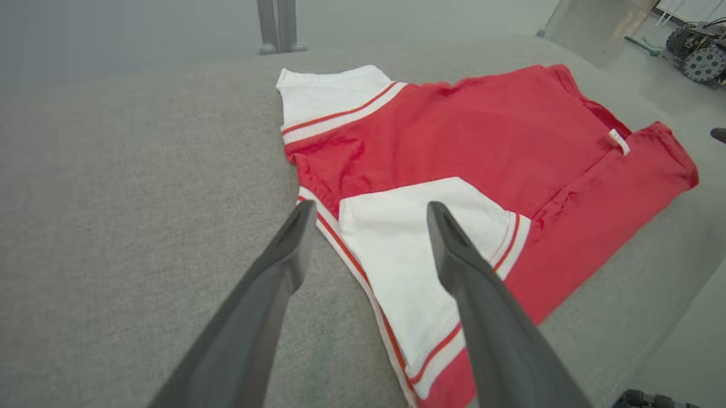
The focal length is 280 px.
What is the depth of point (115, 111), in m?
0.260
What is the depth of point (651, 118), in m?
0.425
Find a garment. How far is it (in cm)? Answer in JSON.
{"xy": [497, 145], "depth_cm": 28.6}
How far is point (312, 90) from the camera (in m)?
0.297
